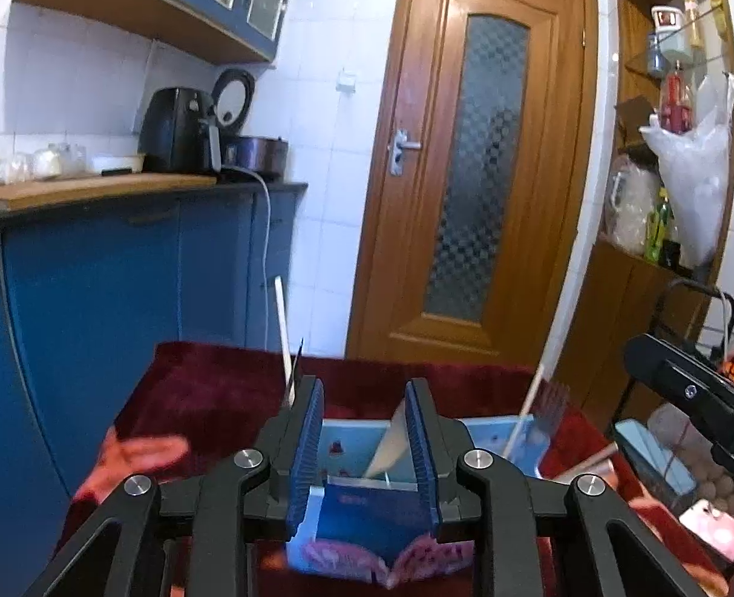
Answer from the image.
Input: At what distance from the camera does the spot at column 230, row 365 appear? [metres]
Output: I'd estimate 0.463 metres.
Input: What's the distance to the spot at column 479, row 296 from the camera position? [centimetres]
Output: Roughly 149.7 centimetres from the viewpoint.
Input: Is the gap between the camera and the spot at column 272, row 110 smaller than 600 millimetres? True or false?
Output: false
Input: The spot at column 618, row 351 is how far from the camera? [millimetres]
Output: The camera is 925 millimetres from the spot at column 618, row 351.
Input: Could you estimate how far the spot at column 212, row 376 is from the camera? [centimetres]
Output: 43.2 centimetres or so.
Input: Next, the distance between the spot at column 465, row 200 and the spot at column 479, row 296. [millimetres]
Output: About 397 millimetres, straight-line.
